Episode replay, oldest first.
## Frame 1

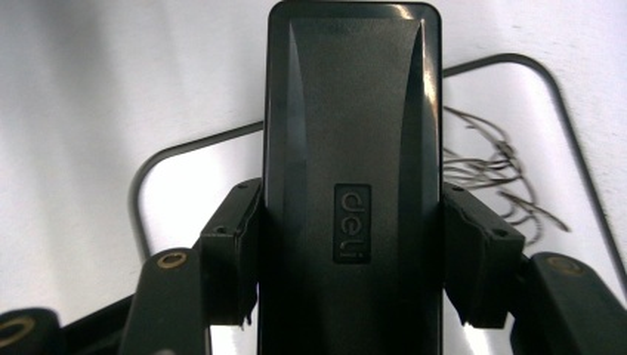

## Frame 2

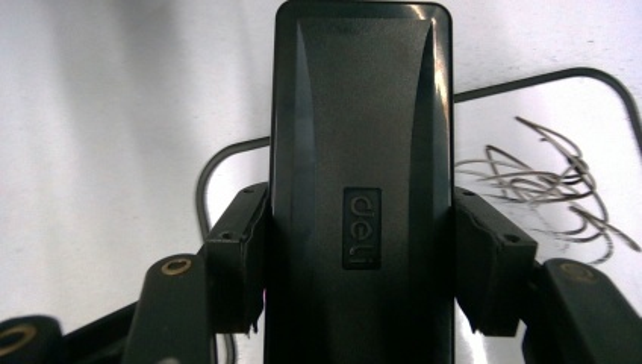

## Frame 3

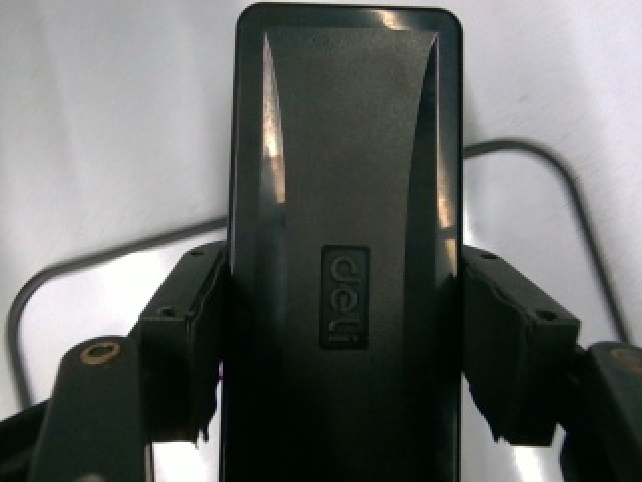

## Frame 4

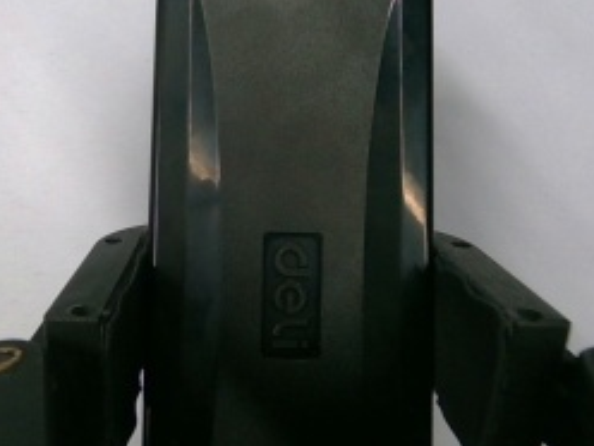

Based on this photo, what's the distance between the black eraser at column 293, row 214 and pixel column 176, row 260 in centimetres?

1.9 centimeters

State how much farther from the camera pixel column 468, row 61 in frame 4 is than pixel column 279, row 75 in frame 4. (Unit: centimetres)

7.4 centimeters

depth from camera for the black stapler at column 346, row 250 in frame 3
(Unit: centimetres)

7.8 centimeters

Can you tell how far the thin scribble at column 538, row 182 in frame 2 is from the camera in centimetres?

11.6 centimeters

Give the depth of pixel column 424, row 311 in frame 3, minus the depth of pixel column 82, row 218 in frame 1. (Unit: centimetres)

-3.5 centimeters

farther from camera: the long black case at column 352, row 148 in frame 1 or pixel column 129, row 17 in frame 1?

pixel column 129, row 17 in frame 1

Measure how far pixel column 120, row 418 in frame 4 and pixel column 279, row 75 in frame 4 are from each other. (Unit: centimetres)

5.4 centimeters

